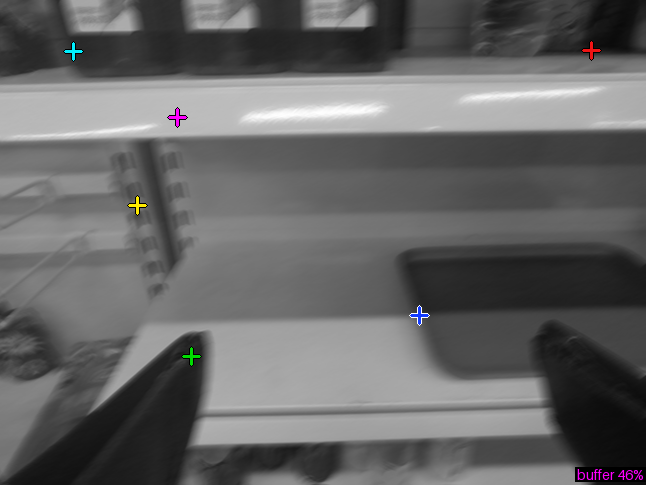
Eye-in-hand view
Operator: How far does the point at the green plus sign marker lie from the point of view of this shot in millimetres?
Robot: 92 mm.
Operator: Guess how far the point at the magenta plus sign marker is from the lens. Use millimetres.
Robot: 243 mm.
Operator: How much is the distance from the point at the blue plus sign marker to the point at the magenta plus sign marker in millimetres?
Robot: 362 mm.
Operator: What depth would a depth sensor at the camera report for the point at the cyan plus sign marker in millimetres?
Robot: 273 mm.
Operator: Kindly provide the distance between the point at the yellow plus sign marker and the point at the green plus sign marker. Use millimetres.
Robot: 612 mm.
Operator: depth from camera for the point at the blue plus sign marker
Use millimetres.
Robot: 501 mm.
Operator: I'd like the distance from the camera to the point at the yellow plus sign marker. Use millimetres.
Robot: 634 mm.
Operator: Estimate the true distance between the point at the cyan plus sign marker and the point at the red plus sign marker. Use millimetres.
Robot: 483 mm.
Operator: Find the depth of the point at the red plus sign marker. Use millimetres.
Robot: 435 mm.
